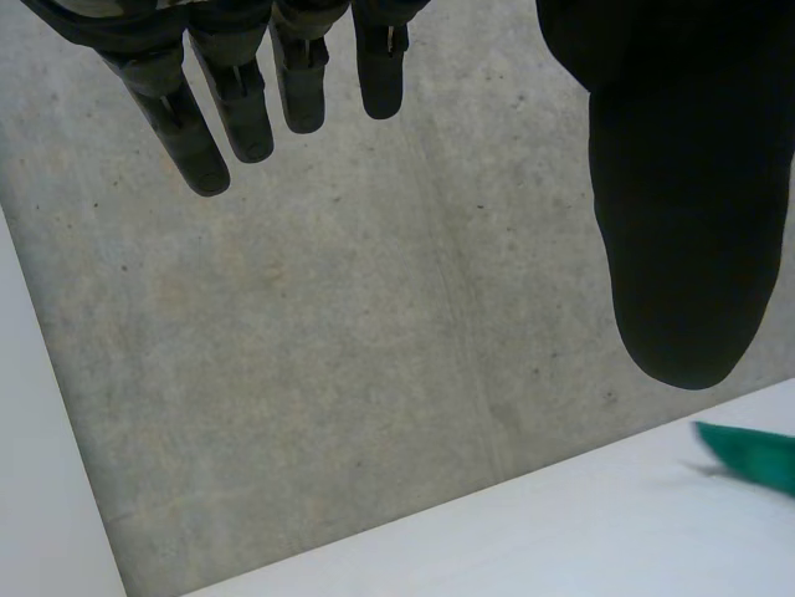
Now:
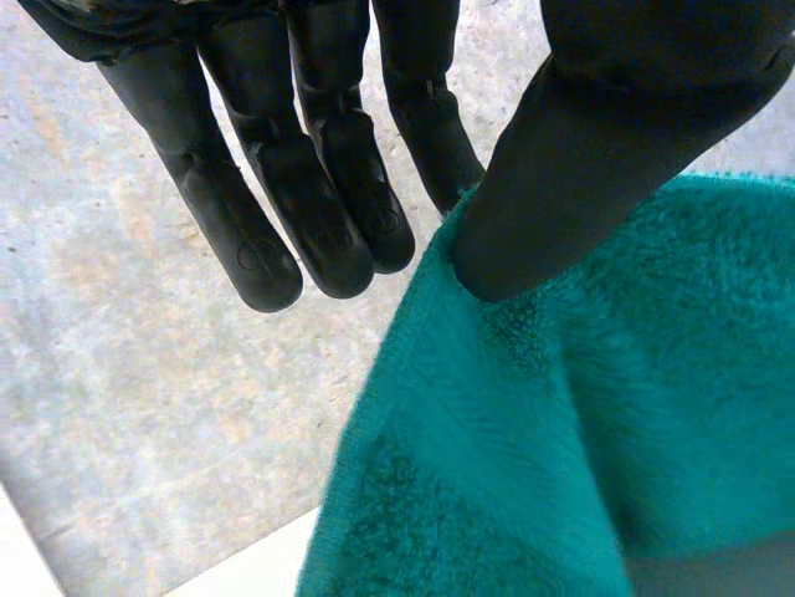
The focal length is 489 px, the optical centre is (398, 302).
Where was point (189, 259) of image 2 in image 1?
[269, 297]
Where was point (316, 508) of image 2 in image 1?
[342, 538]
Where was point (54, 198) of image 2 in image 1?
[164, 228]
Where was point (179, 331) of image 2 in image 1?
[250, 361]
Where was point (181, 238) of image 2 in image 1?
[266, 277]
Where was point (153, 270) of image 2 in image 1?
[237, 302]
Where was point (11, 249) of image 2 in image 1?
[124, 268]
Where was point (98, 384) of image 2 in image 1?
[175, 396]
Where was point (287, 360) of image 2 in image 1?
[340, 401]
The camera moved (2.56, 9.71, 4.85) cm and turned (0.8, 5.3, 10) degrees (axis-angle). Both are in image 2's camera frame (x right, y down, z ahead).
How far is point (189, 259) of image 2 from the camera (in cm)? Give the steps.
Match in image 1: (269, 297)
Lens distortion: small
Without the rotation = (269, 297) rotated by (-0.8, -5.3, -10) degrees = (221, 331)
Disparity in y = 331 - 259 = 72 px
Pixels from centre = 331 - 302 = 29 px
Depth = (focal length · move down - pixels from centre · move ahead) / disparity = (489 · 9.71 - 29 · 4.85) / 72 = (4748.19 - 140.65) / 72 = 4607.54 / 72 = 64.0 cm
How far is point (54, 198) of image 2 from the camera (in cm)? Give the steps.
Match in image 1: (164, 228)
Lens distortion: small
Without the rotation = (164, 228) rotated by (-0.8, -5.3, -10) degrees = (97, 279)
Disparity in y = 279 - 198 = 81 px
Pixels from centre = 279 - 302 = -23 px
Depth = (focal length · move down - pixels from centre · move ahead) / disparity = (489 · 9.71 - (-23) · 4.85) / 81 = (4748.19 - (-111.55)) / 81 = 4859.74 / 81 = 60.0 cm
